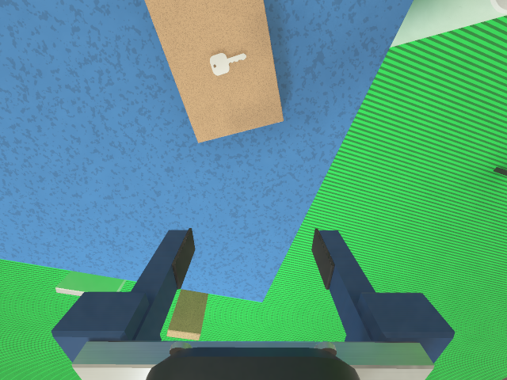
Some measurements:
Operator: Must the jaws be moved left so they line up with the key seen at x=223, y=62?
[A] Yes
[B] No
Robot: A
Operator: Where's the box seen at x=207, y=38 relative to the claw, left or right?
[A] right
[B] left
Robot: B
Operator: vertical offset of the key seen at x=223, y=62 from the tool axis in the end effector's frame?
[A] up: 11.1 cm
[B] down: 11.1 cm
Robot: A
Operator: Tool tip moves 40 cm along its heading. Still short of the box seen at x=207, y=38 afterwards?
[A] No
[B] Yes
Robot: A
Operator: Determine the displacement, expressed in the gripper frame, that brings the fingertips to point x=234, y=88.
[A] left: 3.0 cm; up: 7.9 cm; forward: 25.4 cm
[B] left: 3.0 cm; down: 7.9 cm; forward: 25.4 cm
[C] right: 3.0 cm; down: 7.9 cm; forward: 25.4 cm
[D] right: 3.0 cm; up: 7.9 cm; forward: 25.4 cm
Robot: A
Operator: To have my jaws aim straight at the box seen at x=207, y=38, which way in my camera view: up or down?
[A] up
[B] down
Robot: A
